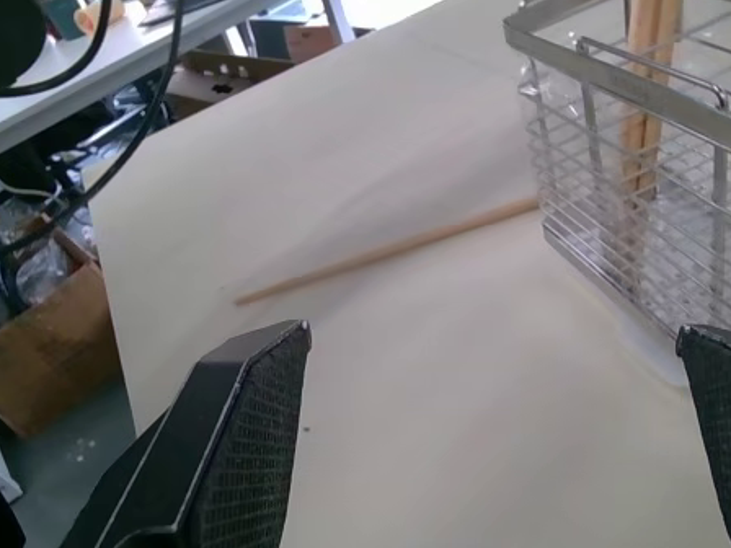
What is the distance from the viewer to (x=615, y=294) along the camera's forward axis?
0.312 meters

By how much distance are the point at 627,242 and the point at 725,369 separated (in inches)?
8.66

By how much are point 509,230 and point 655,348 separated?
5.34 inches

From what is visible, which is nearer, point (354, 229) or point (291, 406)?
point (291, 406)

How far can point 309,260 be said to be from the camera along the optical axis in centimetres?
44.8

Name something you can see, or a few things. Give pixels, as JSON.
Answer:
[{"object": "desk", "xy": [423, 452]}]

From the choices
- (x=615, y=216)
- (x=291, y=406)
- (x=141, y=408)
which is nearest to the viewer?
(x=291, y=406)

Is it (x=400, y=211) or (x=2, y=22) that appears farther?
(x=400, y=211)

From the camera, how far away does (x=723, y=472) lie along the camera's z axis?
0.272ft

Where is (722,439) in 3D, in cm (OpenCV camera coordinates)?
(4.9, 2.3, 8.4)

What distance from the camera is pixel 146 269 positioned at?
0.513 m

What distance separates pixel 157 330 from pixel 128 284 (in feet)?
0.261

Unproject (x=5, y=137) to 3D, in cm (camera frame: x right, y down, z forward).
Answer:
(-58.8, -22.3, 108.5)

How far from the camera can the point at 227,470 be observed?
0.066 metres

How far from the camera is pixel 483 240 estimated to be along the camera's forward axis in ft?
1.318

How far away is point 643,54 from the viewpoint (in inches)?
11.64

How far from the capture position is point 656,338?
28.7cm
